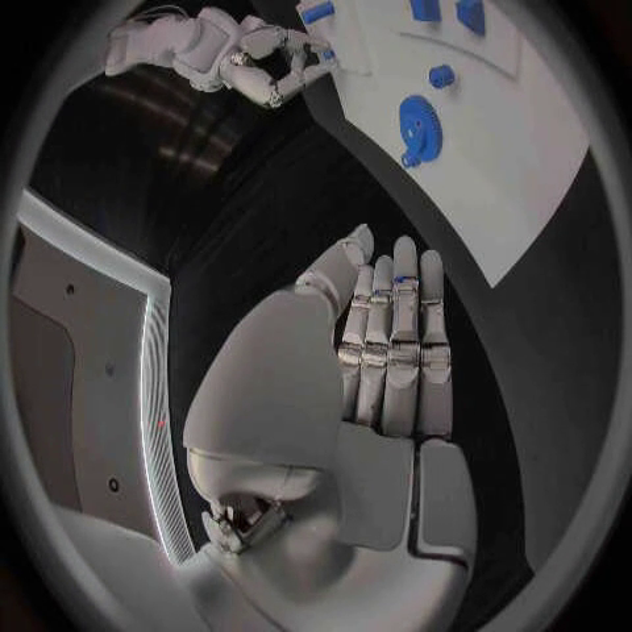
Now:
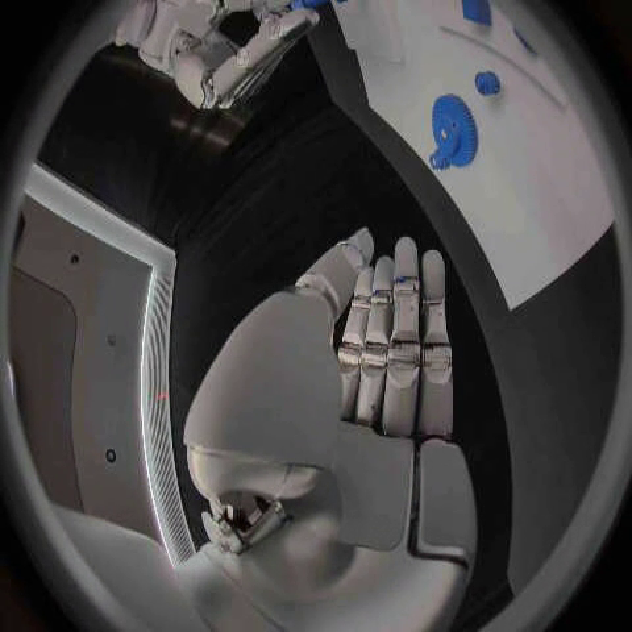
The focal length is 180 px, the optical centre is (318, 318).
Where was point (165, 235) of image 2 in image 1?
[158, 262]
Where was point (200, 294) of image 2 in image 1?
[196, 318]
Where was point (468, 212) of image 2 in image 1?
[442, 204]
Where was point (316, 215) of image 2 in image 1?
[304, 231]
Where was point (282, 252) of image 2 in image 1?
[273, 270]
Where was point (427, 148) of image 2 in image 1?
[398, 149]
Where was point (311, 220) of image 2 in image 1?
[300, 236]
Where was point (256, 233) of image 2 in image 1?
[247, 254]
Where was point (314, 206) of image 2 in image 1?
[301, 222]
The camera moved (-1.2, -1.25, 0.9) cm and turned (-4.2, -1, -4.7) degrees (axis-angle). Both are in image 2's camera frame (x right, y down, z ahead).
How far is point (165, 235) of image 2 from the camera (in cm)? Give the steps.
Match in image 1: (158, 262)
Lens distortion: too large to triangulate
Depth ~ 128.1 cm
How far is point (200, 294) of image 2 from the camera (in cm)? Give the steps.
Match in image 1: (196, 318)
Lens distortion: too large to triangulate
Depth ~ 108.5 cm
